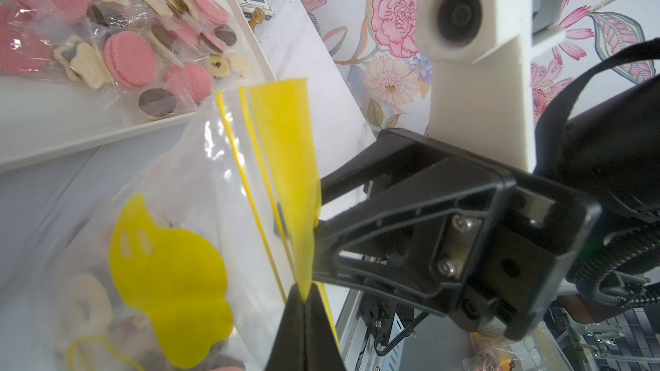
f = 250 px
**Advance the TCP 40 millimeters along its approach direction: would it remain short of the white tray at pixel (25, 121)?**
Yes

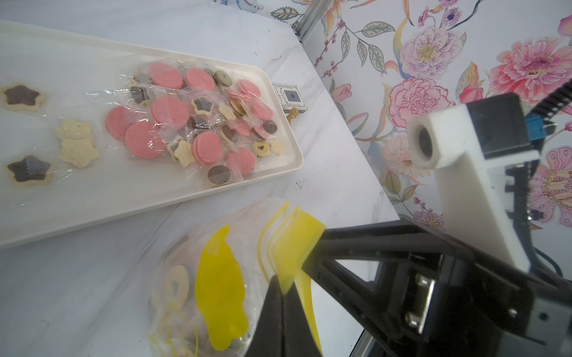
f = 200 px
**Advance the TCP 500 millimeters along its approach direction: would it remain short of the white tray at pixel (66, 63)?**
No

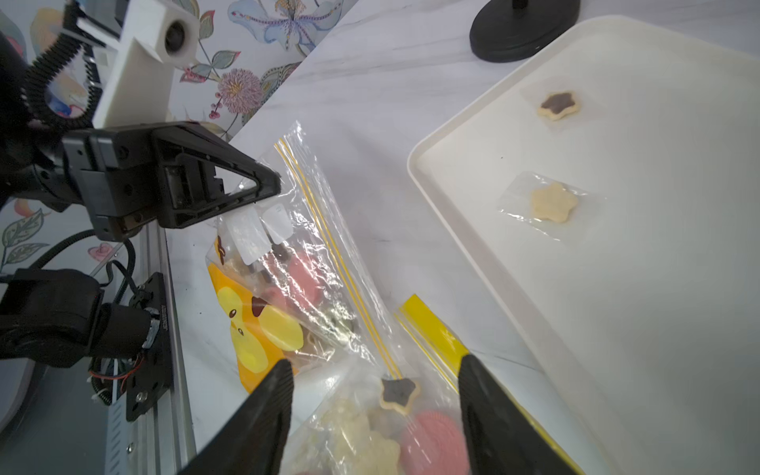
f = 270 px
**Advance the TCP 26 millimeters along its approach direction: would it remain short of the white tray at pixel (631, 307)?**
Yes

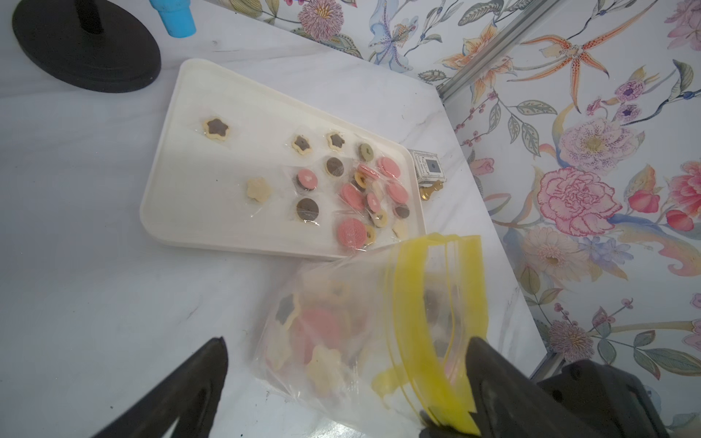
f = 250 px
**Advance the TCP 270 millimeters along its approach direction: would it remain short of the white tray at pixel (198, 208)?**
No

